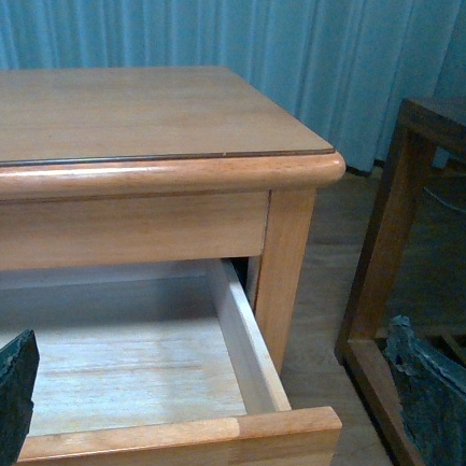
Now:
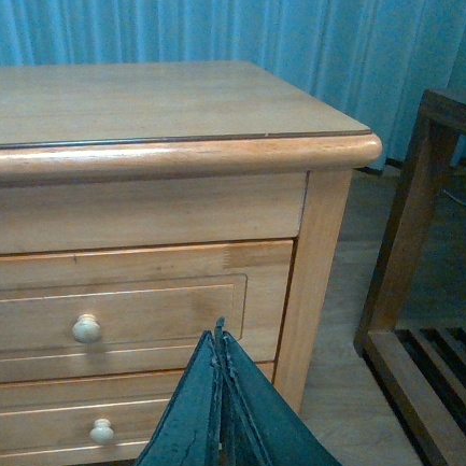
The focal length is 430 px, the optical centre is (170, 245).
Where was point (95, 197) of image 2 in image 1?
[48, 217]
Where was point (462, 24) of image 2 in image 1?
[449, 26]
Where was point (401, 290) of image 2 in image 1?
[381, 298]
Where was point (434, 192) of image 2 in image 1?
[412, 201]
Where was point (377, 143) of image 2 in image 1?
[340, 162]
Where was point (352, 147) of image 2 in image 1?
[313, 167]
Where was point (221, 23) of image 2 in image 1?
[207, 22]
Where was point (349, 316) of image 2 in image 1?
[330, 323]
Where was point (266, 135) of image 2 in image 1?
[224, 154]
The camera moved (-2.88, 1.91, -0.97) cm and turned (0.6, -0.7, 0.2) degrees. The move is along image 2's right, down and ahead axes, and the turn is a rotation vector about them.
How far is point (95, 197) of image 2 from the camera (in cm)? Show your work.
In image 1: (48, 217)
Lens distortion: small
Without the rotation = (48, 217) rotated by (-0.6, 0.7, -0.2) degrees = (54, 222)
Disparity in x = 54 − 95 = -41 px
Pixels from centre = 54 − 170 = -116 px
Depth = (focal length × move right − pixels from centre × move ahead) / disparity = (430 × (-2.88) − (-116) × (-0.97)) / (-41) = (-1238.4 − 112.52) / (-41) = -1350.92 / (-41) = 32.9 cm
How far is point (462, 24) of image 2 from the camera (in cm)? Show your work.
In image 1: (449, 26)
Lens distortion: small
Without the rotation = (449, 26) rotated by (-0.6, 0.7, -0.2) degrees = (454, 29)
Disparity in x = 454 − 462 = -8 px, too small to triangulate
Estimated depth ≈ 130.4 cm
